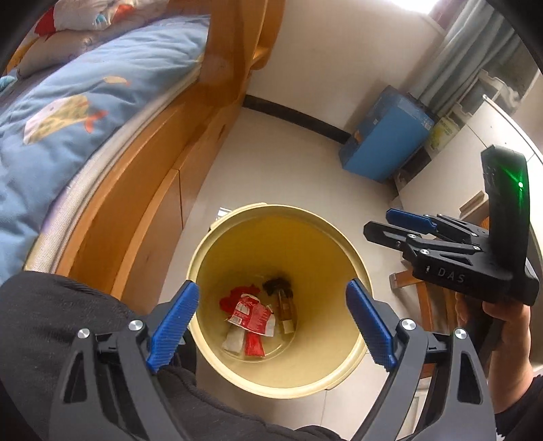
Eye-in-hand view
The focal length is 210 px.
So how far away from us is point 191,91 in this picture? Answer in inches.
12.5 in
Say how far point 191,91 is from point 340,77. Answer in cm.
77.3 cm
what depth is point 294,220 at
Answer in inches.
13.7 in
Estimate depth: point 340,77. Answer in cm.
74.8 cm
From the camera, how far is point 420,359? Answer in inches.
1.8 in
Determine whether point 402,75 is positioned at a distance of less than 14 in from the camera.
nope
